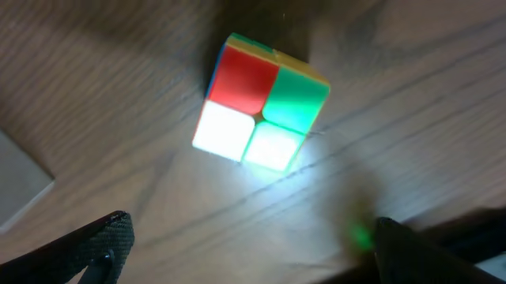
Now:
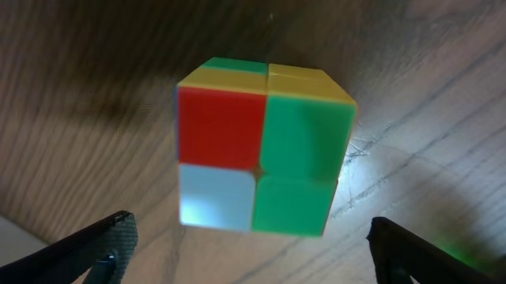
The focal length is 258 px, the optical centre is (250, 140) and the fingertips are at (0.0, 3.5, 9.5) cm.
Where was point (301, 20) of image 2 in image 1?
[303, 24]
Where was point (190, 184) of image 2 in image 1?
[210, 117]
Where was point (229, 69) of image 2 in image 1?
[250, 44]
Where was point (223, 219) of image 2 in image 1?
[223, 148]
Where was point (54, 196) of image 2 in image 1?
[55, 114]
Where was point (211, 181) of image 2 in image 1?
[225, 118]
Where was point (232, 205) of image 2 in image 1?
[233, 138]
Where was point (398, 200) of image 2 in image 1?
[336, 174]
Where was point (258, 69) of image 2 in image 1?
[267, 50]
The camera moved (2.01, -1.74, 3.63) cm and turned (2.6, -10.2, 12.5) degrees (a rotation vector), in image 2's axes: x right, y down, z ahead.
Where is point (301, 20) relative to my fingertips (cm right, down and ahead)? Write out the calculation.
Match in image 1: (303, 24)
Lens distortion: small
Corrected for the turn = (303, 24) rotated by (-2.6, 10.2, -12.5) degrees = (325, 19)
Parallax in x = 325 − 301 = 24 px
Pixels from centre = 325 − 250 = 75 px
Depth = (focal length × move right − pixels from centre × move ahead) / parallax = (258 × 2.01 − 75 × 3.63) / 24 = (518.58 − 272.25) / 24 = 246.33 / 24 = 10.3 cm
Right of the camera = (x − centre x) × depth / focal length = (301 − 250) × 10.3 / 258 = 2.0 cm
Down from the camera = (y − centre y) × depth / focal length = (20 − 140) × 10.3 / 258 = -4.8 cm
Offset = (right, down, depth) − fingertips = (2.0, -4.8, 10.3) − (0.0, 3.5, 9.5) = (2.0, -8.3, 0.8) cm
Between the fingers? no
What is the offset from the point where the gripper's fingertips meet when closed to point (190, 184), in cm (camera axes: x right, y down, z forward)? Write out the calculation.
Match in image 1: (210, 117)
Lens distortion: small
Corrected for the turn = (210, 117) rotated by (-2.6, 10.2, -12.5) degrees = (253, 133)
Parallax in x = 253 − 190 = 63 px
Pixels from centre = 253 − 250 = 3 px
Depth = (focal length × move right − pixels from centre × move ahead) / parallax = (258 × 2.01 − 3 × 3.63) / 63 = (518.58 − 10.89) / 63 = 507.69 / 63 = 8.1 cm
Right of the camera = (x − centre x) × depth / focal length = (190 − 250) × 8.1 / 258 = -1.9 cm
Down from the camera = (y − centre y) × depth / focal length = (184 − 140) × 8.1 / 258 = 1.4 cm
Offset = (right, down, depth) − fingertips = (-1.9, 1.4, 8.1) − (0.0, 3.5, 9.5) = (-1.9, -2.1, -1.4) cm
Between the fingers? no
